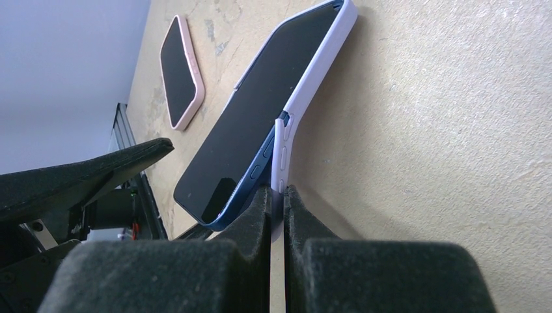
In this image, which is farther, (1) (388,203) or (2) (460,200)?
(1) (388,203)

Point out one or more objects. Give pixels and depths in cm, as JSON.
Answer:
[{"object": "phone", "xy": [247, 124], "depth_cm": 15.7}, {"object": "pink case", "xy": [181, 72], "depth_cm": 34.2}]

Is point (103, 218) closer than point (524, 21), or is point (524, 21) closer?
point (524, 21)

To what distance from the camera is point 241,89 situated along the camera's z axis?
0.187 m

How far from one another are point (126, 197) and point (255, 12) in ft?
1.108

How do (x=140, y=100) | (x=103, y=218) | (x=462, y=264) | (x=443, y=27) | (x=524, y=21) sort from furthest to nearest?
(x=140, y=100) > (x=103, y=218) > (x=443, y=27) > (x=524, y=21) > (x=462, y=264)

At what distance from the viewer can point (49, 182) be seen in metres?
0.121

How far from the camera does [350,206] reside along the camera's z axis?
164 mm

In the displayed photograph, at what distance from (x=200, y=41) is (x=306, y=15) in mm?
201

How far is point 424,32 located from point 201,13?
11.27 inches

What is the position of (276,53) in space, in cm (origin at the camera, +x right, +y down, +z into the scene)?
(-0.3, -6.7, 17.6)

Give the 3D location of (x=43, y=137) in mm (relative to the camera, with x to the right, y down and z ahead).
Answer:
(-503, -51, 591)

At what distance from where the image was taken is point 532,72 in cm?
10.7

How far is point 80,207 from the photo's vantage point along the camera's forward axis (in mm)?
153

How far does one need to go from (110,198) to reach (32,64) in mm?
318

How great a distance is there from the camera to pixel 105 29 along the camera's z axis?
0.528 meters

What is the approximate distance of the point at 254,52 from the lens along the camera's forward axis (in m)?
0.249

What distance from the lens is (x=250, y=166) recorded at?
0.135 m
